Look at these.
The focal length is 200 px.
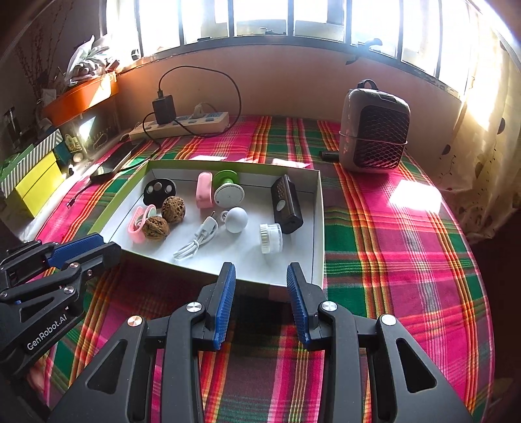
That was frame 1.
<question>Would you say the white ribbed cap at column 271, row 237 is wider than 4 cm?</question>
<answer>no</answer>
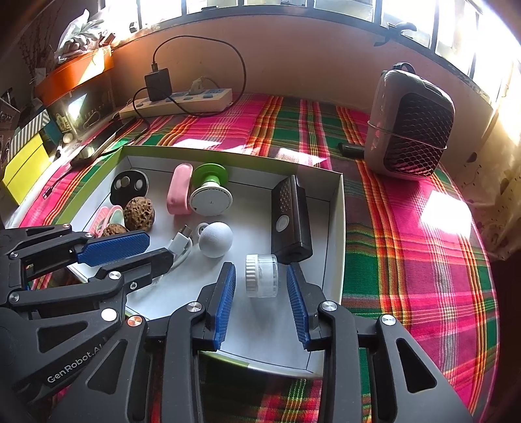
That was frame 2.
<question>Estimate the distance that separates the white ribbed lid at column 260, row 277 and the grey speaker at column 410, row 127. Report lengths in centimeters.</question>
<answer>20.5 cm</answer>
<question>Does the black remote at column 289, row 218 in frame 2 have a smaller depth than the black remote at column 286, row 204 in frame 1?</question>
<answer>yes</answer>
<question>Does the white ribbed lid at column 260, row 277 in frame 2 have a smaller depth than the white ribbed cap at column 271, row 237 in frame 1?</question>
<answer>yes</answer>
